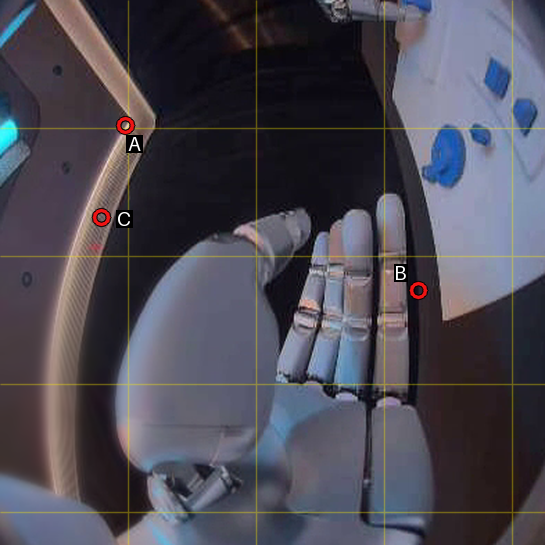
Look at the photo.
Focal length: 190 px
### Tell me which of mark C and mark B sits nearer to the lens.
Looks like mark B.

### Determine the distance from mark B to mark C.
About 176.3 cm.

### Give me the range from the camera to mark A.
Approximately 134.7 cm.

